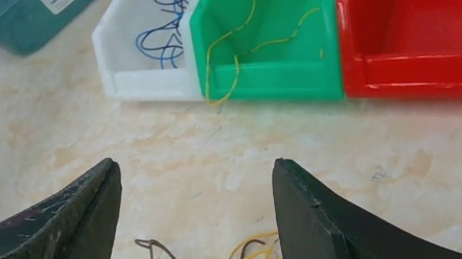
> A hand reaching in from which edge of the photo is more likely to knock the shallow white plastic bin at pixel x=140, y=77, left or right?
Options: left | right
left
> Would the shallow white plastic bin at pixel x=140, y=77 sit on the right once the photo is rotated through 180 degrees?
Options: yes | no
yes
